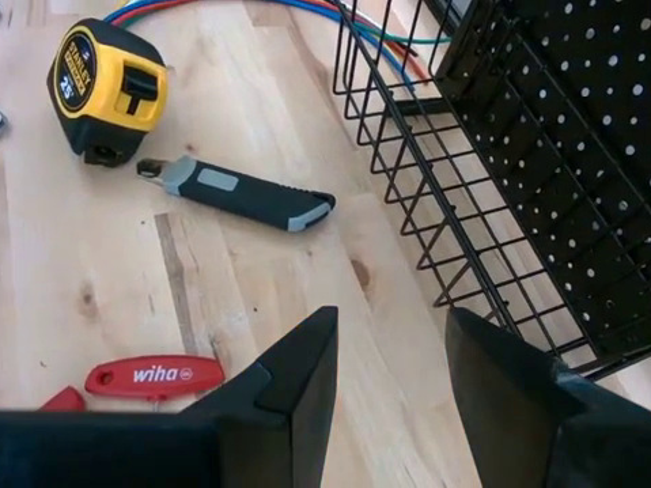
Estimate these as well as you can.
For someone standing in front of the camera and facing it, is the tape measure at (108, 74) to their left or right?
Right
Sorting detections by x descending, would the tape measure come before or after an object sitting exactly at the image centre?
After
